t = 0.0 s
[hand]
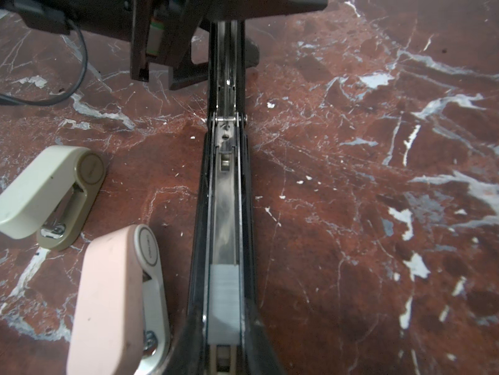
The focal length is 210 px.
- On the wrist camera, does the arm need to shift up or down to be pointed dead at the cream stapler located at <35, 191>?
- Up.
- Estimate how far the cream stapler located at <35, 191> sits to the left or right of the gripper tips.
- Left 103 mm.
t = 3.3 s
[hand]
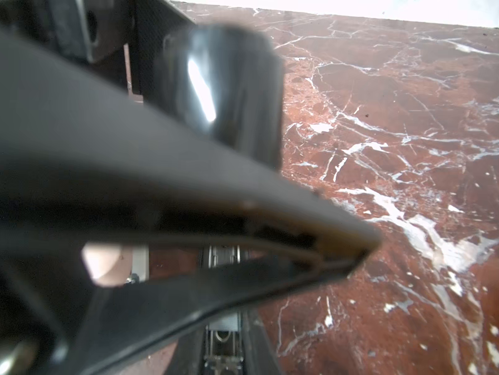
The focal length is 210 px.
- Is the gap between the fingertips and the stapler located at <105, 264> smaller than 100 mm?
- Yes.
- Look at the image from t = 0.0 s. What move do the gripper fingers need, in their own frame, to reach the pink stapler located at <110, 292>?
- Left 45 mm, up 12 mm and back 1 mm.
